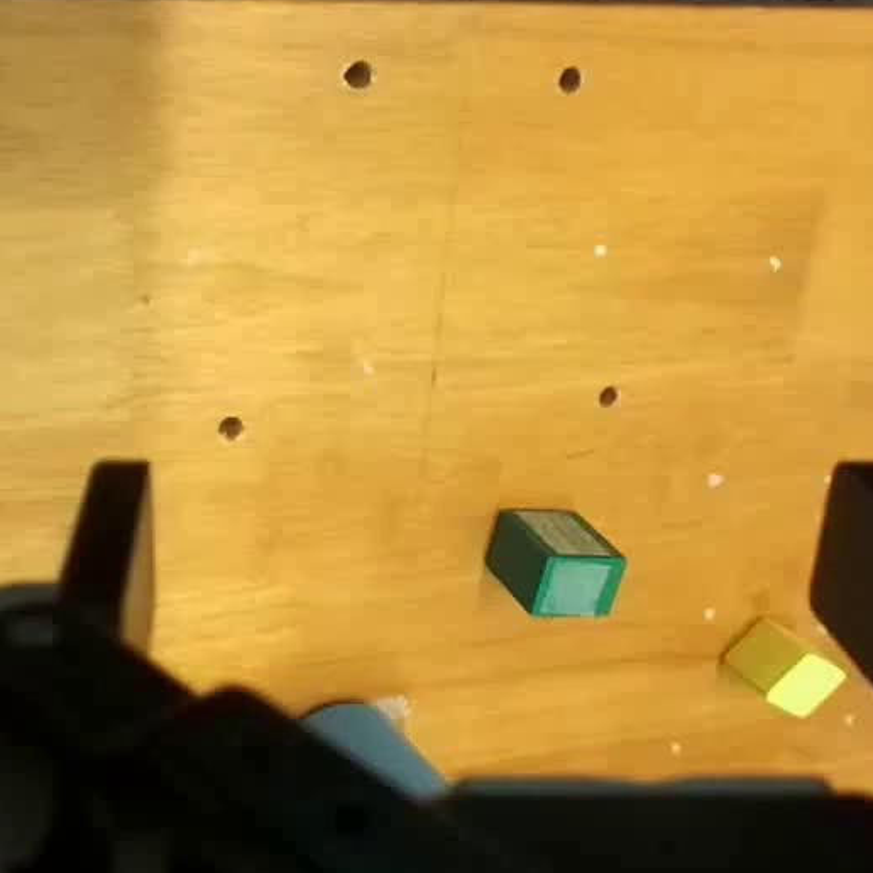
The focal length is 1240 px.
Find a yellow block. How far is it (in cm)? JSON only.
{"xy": [777, 664], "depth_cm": 58.3}
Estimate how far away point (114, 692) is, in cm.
10.4
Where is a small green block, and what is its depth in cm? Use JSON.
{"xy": [559, 565], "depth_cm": 48.7}
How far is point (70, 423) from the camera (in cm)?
43.1
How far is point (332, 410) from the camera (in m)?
0.468
